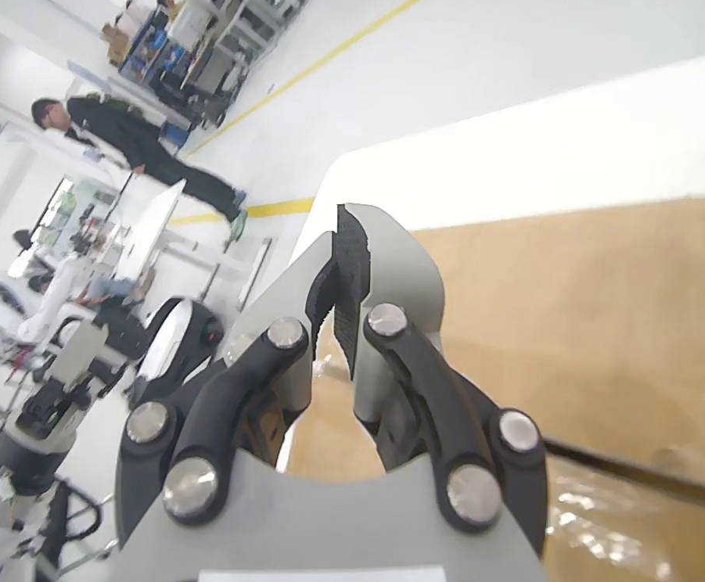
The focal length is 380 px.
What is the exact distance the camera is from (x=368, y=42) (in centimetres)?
233.0

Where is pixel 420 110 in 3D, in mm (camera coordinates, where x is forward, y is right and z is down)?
(1655, 312, -831)

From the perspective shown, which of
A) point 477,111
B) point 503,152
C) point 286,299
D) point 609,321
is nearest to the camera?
point 286,299

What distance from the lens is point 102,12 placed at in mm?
4410

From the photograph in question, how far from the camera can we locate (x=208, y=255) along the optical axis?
6.532 ft

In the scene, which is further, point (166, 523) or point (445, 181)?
point (445, 181)

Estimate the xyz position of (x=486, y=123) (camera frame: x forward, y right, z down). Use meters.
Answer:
(0.490, 0.183, -0.228)

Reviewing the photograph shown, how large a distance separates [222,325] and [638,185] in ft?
7.208

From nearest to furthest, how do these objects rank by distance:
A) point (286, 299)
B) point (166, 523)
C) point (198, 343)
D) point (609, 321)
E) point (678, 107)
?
point (166, 523)
point (286, 299)
point (609, 321)
point (678, 107)
point (198, 343)

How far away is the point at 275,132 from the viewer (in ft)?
10.012

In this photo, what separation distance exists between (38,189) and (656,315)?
7.443 meters

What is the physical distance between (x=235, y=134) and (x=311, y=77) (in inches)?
57.39

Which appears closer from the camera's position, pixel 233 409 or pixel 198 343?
pixel 233 409

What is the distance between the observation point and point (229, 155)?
150.40 inches

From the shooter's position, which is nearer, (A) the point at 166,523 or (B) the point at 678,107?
(A) the point at 166,523

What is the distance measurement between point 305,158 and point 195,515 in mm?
2526

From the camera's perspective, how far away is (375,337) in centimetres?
8.6

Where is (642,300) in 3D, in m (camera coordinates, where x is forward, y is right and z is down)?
(0.159, 0.123, 0.005)

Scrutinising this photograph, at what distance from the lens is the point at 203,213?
3602 mm

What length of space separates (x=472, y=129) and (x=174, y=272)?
3406 mm

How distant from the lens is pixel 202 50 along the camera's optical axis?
4.557 m

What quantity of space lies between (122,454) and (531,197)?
43.2cm

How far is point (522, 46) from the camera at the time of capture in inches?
51.67
